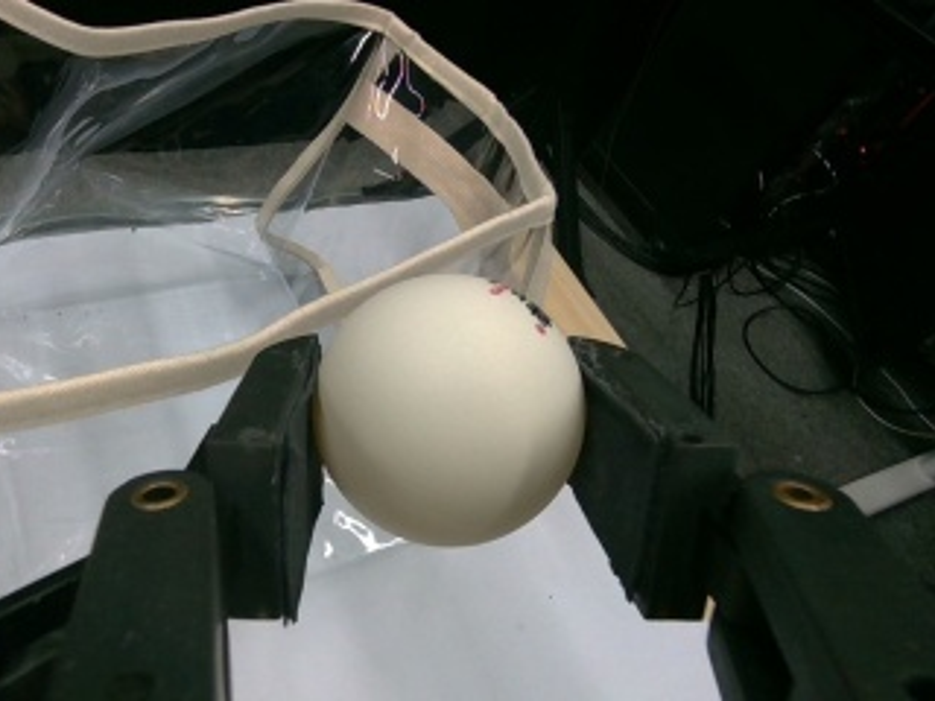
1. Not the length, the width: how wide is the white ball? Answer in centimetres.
About 3.7 cm
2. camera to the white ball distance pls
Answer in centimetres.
About 8.3 cm
